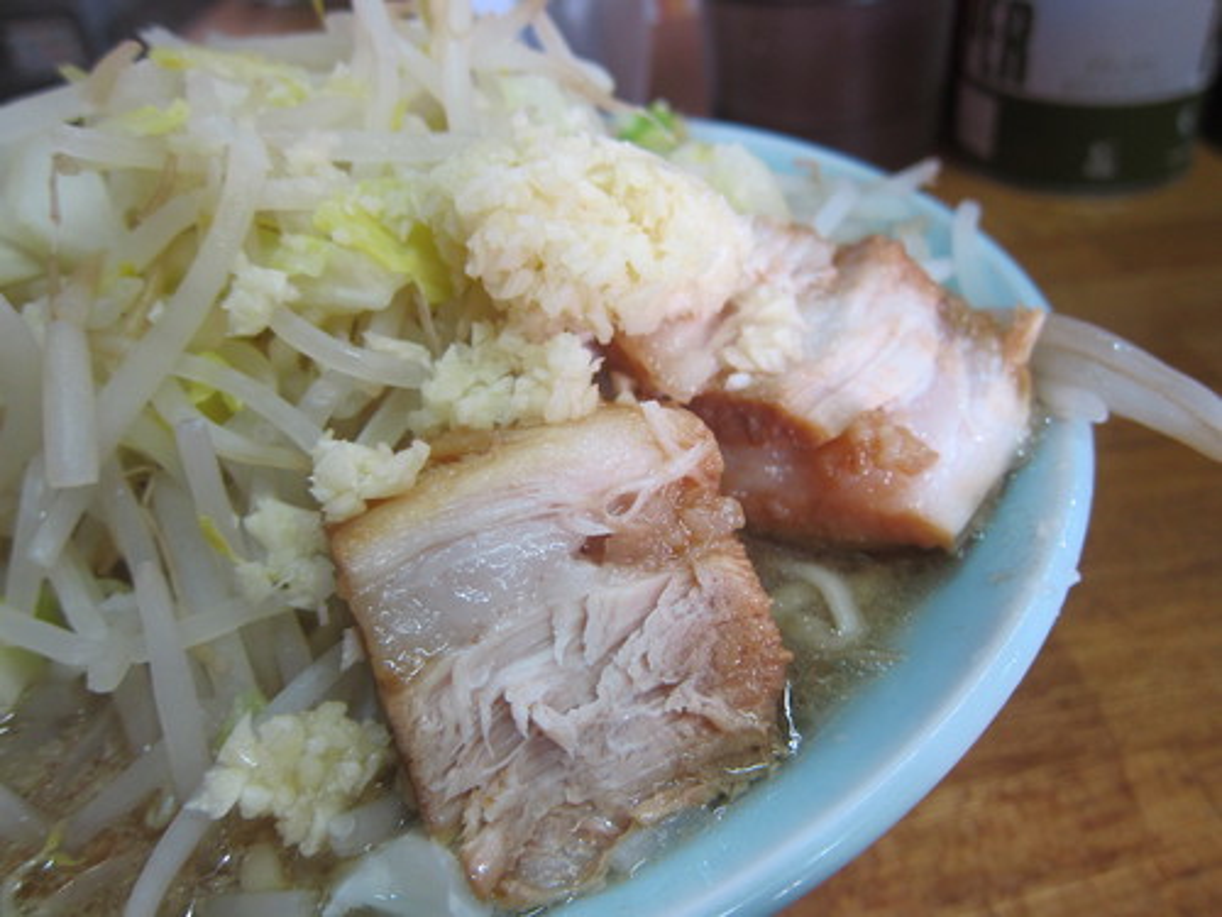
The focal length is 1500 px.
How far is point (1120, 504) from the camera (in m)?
0.31
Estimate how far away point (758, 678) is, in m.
0.21
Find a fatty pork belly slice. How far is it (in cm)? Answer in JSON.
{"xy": [568, 644], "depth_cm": 20.9}
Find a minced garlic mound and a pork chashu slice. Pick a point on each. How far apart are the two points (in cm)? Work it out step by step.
Minced garlic mound: pixel (590, 233), depth ≈ 22.3 cm
Pork chashu slice: pixel (861, 399), depth ≈ 23.5 cm
Gap across the image ≈ 4.9 cm
Depth gap = 23.5 − 22.3 = 1.2 cm
Distance = √(gap across the image² + depth gap²) = √(4.9² + 1.2²) = 5.0 cm
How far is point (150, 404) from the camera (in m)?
0.23
